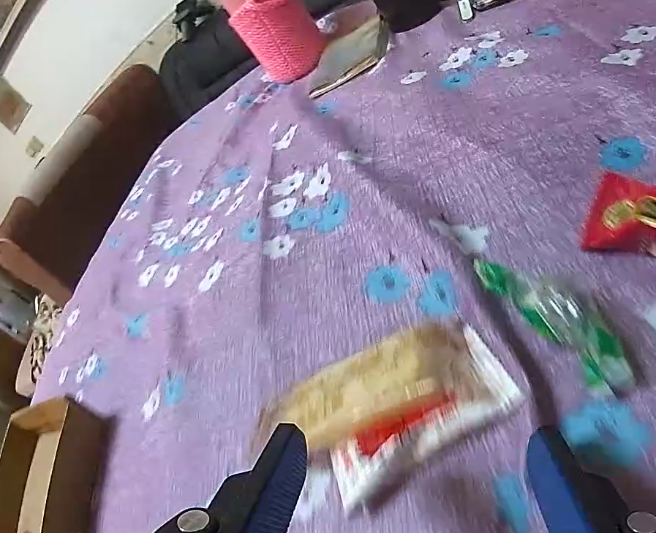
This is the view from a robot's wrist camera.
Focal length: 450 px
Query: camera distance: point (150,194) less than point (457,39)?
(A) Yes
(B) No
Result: (B)
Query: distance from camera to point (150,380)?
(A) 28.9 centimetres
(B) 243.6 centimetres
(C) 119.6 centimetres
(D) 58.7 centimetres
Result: (A)
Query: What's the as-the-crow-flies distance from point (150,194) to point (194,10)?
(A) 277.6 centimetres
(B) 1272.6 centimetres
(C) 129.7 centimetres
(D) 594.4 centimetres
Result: (C)
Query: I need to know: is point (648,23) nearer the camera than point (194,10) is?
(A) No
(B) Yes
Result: (B)
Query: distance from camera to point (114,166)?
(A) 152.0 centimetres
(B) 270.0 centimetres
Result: (A)
